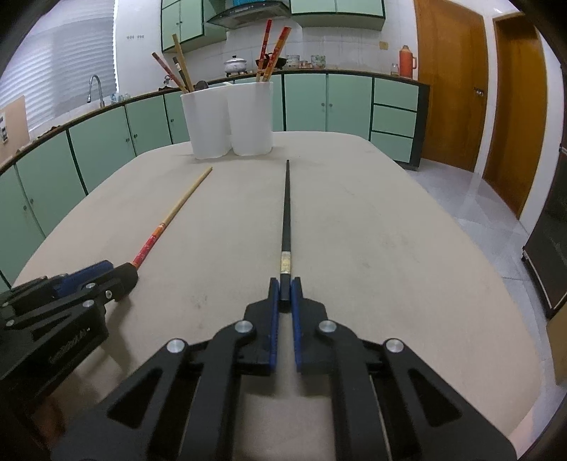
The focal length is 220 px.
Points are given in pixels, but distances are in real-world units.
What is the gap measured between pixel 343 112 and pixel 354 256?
1.734 meters

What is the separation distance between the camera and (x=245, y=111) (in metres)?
0.297

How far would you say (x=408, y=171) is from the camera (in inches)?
62.50

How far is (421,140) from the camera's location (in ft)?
4.631

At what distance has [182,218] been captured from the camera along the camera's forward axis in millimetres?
199

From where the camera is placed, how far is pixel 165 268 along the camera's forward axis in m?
0.146

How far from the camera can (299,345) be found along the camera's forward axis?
76 mm

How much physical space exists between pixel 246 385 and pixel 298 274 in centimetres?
7.8

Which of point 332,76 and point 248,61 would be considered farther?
point 248,61

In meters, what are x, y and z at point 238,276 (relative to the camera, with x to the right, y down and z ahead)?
(-0.030, 0.029, 0.140)

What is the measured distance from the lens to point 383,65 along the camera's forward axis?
4.905 feet

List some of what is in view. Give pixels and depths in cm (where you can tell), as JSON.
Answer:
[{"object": "black chopstick", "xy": [285, 212], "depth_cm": 19.2}, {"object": "dark cabinet", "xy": [552, 248]}]

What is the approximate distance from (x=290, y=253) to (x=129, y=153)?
5.537 ft

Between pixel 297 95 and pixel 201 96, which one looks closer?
pixel 201 96

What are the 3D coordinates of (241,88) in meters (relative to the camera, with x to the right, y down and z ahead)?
(-0.065, -0.216, 0.270)

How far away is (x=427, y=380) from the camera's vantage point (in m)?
0.047

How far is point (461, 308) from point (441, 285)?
0.076 ft
